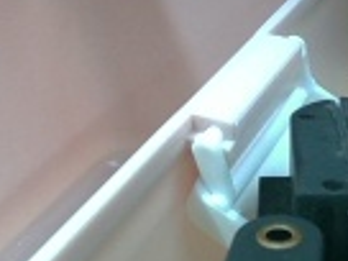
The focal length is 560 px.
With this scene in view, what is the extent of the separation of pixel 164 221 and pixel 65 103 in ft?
0.67

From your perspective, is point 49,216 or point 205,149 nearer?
point 205,149

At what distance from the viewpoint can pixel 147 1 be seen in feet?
0.82

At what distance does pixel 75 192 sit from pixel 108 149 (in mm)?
29

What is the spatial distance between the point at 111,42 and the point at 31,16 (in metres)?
0.04

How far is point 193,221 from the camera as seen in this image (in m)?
0.09

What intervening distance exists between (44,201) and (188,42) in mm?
101

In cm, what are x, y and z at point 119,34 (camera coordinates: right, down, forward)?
(-2.4, -4.5, 27.1)

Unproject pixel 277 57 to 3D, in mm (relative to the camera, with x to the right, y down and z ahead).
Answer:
(18, -13, 97)

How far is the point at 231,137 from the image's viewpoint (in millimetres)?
84

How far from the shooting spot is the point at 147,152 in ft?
0.27

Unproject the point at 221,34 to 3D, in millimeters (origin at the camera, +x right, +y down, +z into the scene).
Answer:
(21, -41, 237)

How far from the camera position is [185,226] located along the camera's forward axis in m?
0.09

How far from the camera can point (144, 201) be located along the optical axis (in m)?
0.09

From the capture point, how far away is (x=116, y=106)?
299mm

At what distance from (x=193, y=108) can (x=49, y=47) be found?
19.7 cm

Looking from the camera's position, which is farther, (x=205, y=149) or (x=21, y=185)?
(x=21, y=185)

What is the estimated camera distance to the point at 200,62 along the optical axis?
25.3 centimetres

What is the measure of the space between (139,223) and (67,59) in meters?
0.20

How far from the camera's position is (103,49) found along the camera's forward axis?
282 millimetres
